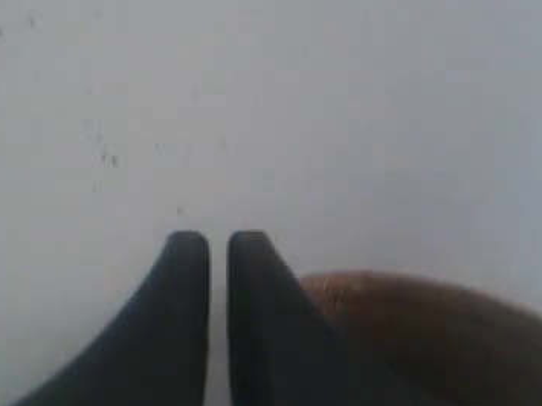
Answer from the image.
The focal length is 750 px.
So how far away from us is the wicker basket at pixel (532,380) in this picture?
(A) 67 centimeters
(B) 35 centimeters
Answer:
A
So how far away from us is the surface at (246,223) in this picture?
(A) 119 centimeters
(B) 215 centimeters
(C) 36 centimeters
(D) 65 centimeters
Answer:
D
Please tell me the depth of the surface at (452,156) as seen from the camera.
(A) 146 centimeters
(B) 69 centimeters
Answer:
B
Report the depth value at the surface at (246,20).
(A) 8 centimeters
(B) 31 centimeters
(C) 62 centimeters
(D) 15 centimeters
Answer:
C
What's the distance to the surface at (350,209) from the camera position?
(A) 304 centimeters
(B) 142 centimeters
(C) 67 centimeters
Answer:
C
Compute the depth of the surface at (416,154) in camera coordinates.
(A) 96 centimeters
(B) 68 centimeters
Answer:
B
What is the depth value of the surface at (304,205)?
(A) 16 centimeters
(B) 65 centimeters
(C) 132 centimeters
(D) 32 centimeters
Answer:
B
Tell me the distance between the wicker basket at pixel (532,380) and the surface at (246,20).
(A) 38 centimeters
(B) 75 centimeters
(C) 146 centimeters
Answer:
A
